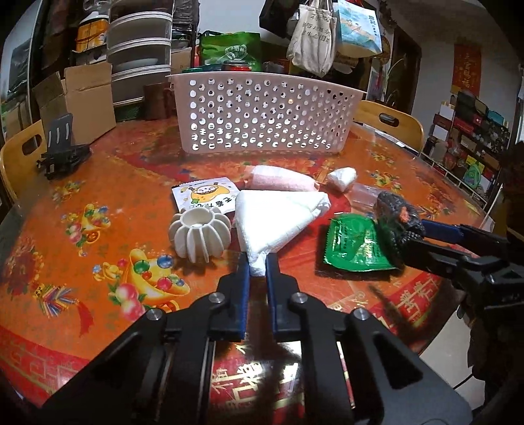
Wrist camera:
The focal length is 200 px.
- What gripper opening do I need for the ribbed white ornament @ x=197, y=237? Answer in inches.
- approx. 1.6in
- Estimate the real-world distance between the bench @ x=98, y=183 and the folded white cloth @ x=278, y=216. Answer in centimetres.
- approx. 24.5cm
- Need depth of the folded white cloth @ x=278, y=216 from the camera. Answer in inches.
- approx. 5.2in
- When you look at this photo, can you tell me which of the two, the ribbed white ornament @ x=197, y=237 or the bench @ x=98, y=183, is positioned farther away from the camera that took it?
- the bench
